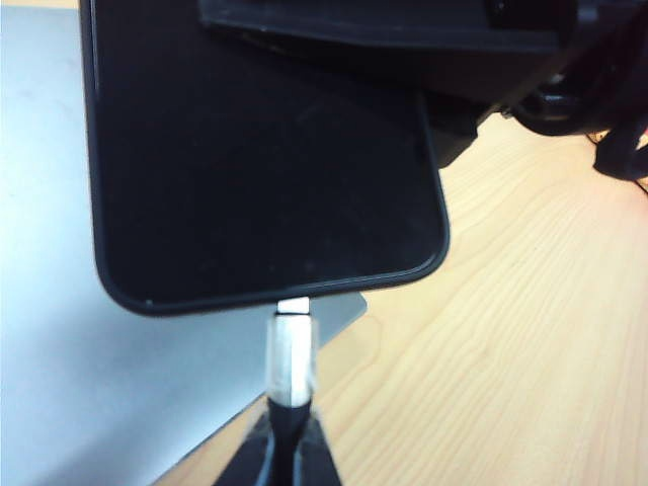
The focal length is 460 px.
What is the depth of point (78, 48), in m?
0.24
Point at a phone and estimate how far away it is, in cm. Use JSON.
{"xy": [259, 176], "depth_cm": 10.2}
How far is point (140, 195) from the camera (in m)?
0.10
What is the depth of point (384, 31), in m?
0.10
